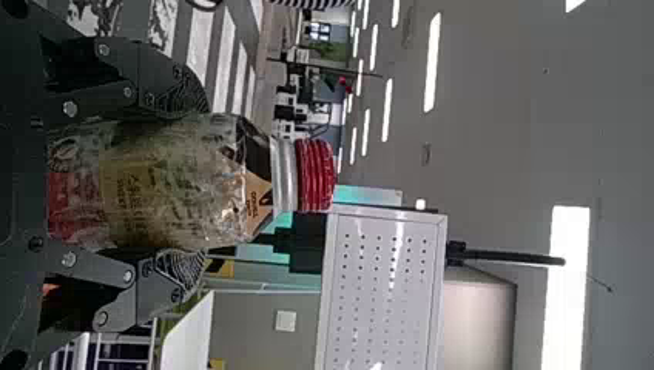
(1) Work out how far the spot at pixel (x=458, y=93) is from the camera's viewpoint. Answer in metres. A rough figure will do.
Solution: 3.61 m or so.
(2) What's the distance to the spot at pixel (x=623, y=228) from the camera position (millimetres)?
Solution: Roughly 1653 mm.
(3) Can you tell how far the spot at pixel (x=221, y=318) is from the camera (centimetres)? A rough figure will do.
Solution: I'd say 215 cm.
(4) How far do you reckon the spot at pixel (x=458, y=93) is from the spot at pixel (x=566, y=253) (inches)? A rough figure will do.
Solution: About 87 in apart.
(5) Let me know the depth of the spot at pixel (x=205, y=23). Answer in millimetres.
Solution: Depth: 3489 mm.
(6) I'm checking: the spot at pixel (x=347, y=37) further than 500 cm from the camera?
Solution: Yes
